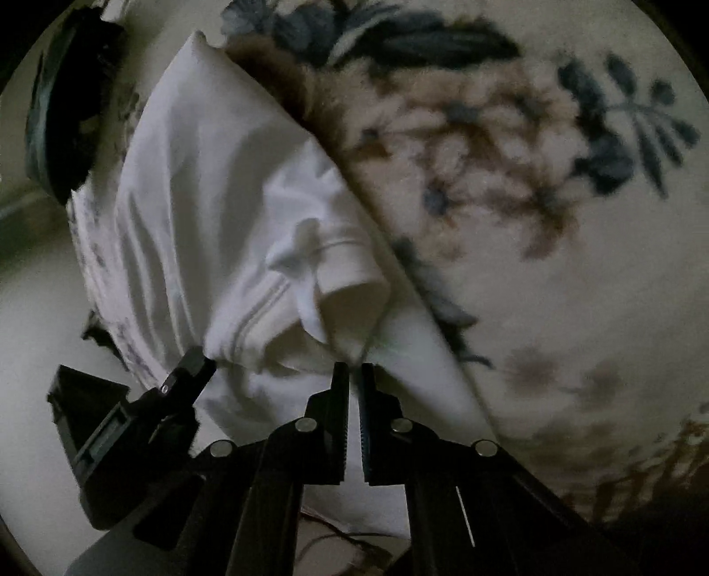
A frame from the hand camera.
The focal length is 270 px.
Query: Ranking the point at 253,121 and the point at 184,254 by distance from the camera, which comes out farther? Use a full sentence.
Result: Seen from the camera, of the point at 253,121 and the point at 184,254 the further one is the point at 184,254.
Query: Tell me which of the point at 392,349 and the point at 183,267 is more distant from the lens. Use a full sentence.
Result: Between the point at 392,349 and the point at 183,267, the one lying at greater depth is the point at 183,267.
Query: Give the range difference of the point at 208,288 relative to the point at 458,410. Use a full sentence.
Result: With the point at 458,410 set to zero depth, the point at 208,288 sits at 2.4cm.
Query: Can you estimate how far the point at 184,254 is from the point at 458,410? Use a full sentence.
Result: As the crow flies, the point at 458,410 to the point at 184,254 is 17.6cm.
Query: Camera-to-point at 268,172 range? Use a full sentence.
Result: The distance from the camera to the point at 268,172 comes out to 11.4cm.
Query: For the log: distance between the point at 183,267 and the point at 268,172? Use a full sentence.
Result: The vector from the point at 183,267 to the point at 268,172 has a length of 8.1cm.
Query: So how far is the point at 253,121 from the point at 392,349? Use a full sentence.
Result: Going straight from the point at 253,121 to the point at 392,349 covers 12.9cm.
